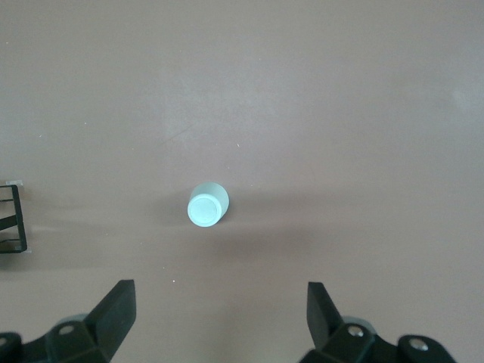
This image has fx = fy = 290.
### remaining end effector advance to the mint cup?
32.0 centimetres.

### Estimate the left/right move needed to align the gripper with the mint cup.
4.5 centimetres left.

